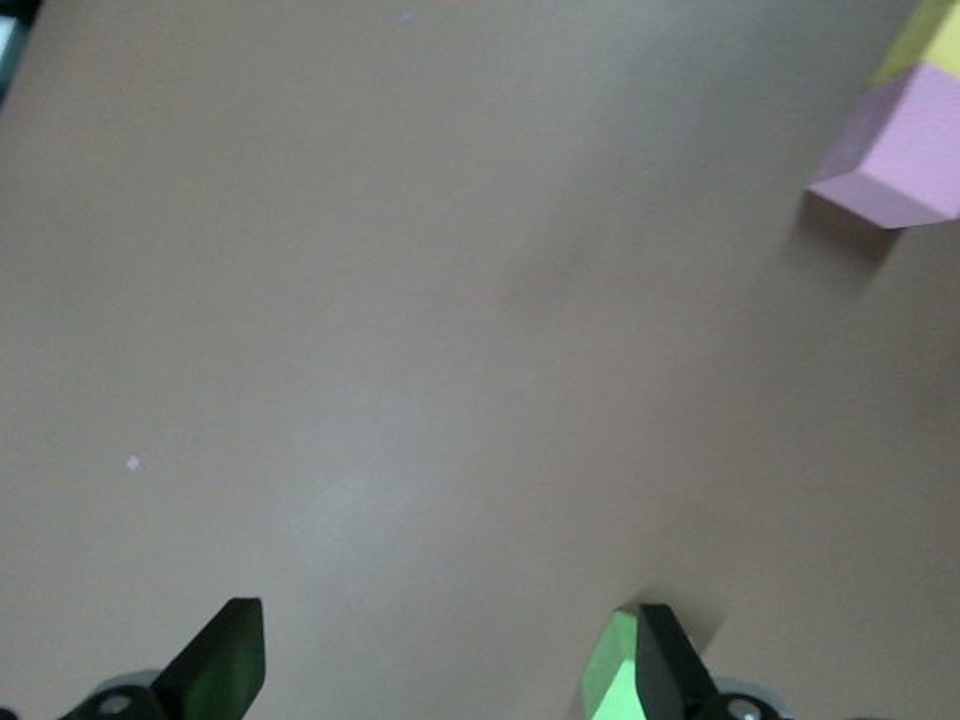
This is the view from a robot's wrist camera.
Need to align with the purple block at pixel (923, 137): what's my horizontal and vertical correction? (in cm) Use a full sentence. Before approaching the purple block at pixel (923, 137), the arm must first move 23.7cm right and 18.4cm up.
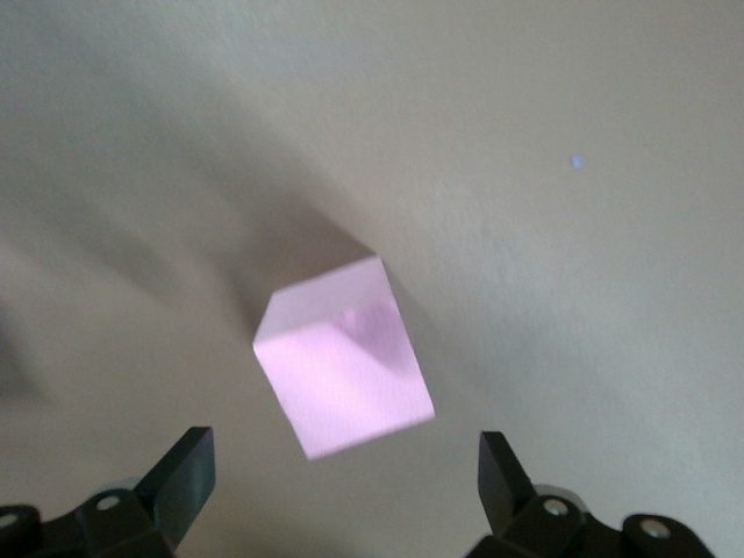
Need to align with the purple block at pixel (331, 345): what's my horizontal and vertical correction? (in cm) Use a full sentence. Before approaching the purple block at pixel (331, 345), the arm must first move 0.7cm left and 3.6cm up.
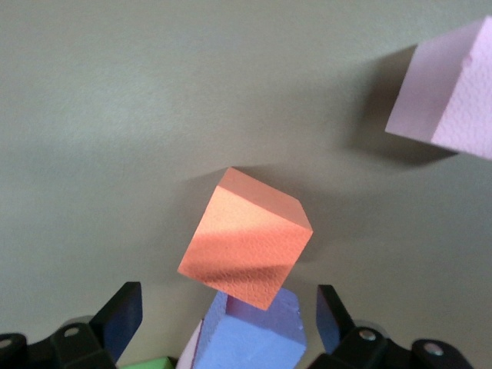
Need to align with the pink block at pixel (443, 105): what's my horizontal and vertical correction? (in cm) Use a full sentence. Before approaching the pink block at pixel (443, 105), the arm must first move 10.9cm right and 10.5cm up.
